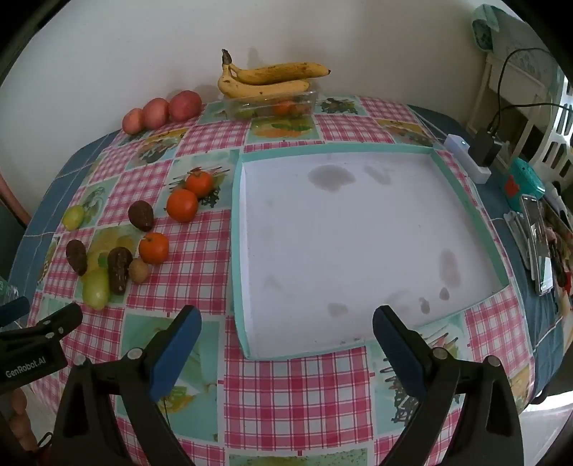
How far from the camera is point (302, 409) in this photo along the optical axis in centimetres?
14.3

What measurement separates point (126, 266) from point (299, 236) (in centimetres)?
19.9

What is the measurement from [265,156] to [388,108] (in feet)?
1.206

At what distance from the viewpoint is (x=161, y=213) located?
0.260 metres

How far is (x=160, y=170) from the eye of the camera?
307 mm

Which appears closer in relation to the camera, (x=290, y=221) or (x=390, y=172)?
(x=290, y=221)

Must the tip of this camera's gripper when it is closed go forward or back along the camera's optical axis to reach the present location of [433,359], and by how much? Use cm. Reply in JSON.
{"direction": "back", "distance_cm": 7.3}

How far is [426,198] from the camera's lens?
24.9cm

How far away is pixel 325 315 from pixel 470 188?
32.9cm

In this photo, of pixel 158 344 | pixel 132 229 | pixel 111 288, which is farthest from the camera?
pixel 132 229

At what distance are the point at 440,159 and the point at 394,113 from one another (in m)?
0.223

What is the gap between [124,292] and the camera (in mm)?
197

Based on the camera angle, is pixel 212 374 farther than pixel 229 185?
No

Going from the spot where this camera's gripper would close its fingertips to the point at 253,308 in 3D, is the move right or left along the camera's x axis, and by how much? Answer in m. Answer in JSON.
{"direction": "left", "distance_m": 0.030}

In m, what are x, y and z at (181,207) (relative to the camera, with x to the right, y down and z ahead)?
(-0.118, -0.045, 0.227)

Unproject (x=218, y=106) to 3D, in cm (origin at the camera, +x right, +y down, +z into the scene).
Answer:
(-15.9, -33.3, 43.1)

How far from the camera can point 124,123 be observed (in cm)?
38.0

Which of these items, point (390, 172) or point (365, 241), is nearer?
point (365, 241)

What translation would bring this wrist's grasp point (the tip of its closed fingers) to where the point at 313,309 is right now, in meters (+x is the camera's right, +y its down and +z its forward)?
(0.024, 0.019, 0.059)

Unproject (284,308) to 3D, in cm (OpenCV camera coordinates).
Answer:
(-0.1, 5.5, 19.0)

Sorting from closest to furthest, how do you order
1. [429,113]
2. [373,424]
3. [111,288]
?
1. [373,424]
2. [111,288]
3. [429,113]

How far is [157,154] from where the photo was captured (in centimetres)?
33.2

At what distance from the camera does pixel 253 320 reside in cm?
18.5

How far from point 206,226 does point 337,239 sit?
0.148m

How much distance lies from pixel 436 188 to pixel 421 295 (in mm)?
174

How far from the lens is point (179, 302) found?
19.7cm

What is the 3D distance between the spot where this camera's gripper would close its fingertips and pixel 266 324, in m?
0.065
